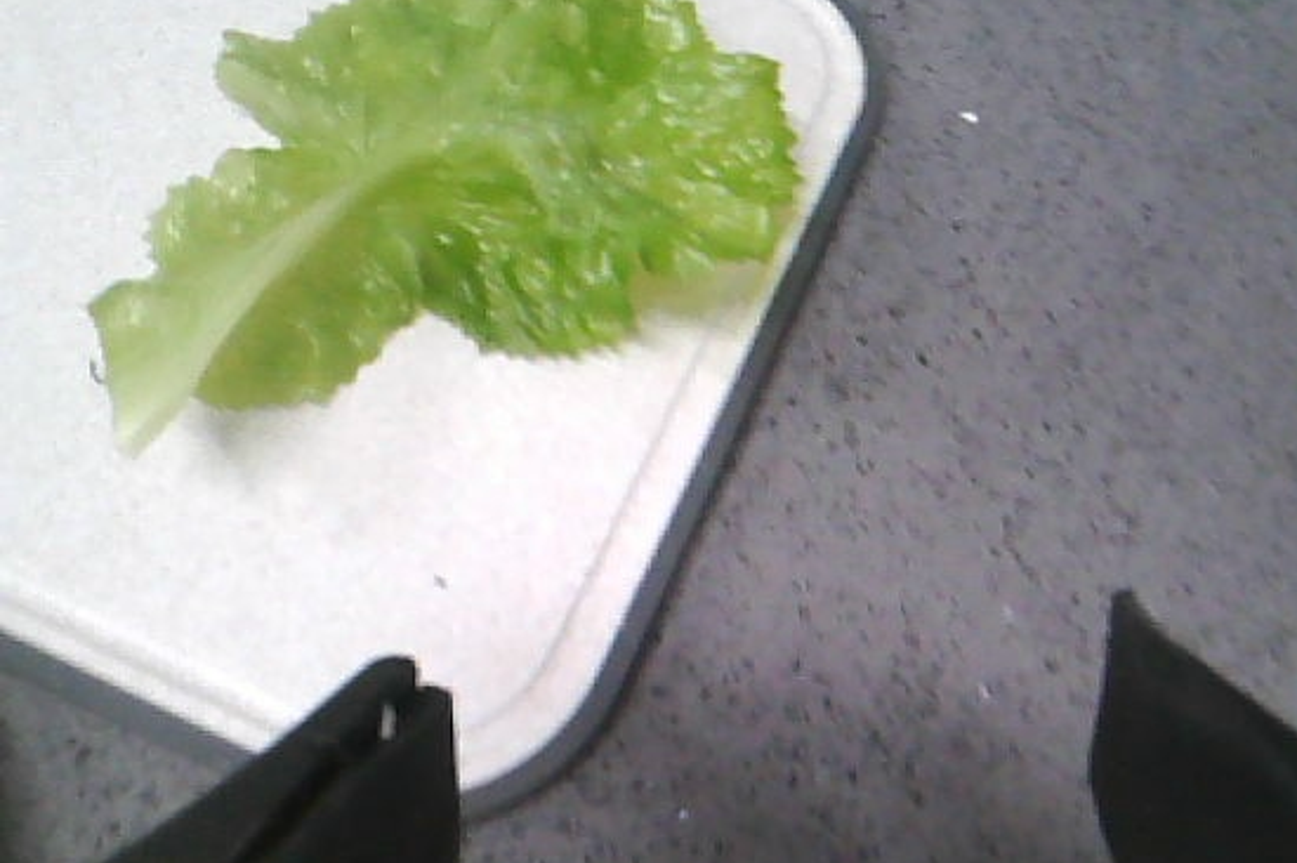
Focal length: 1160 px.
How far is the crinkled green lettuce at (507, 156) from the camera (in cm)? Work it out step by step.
Real size ≈ 13.7 cm
Opposite edges: (152, 236), (778, 96)
Size in the image = √((778 - 152)² + (236 - 96)²) = 641 px
Depth = focal length × real size / size in the image = 1160 × 13.7 / 641 = 24.8 cm
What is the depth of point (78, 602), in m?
0.22
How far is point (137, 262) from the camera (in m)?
0.25
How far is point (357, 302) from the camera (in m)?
0.25
